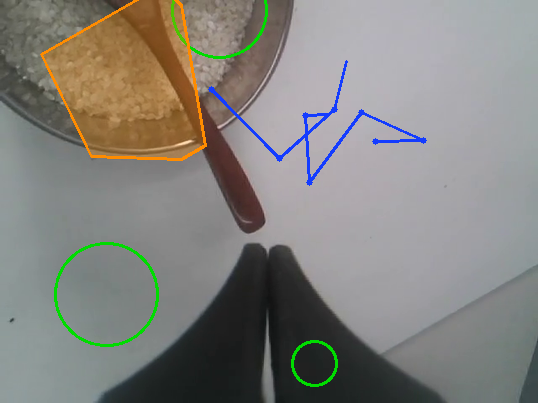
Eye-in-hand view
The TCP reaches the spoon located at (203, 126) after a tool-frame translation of 29 mm left, 30 mm up and 89 mm forward.
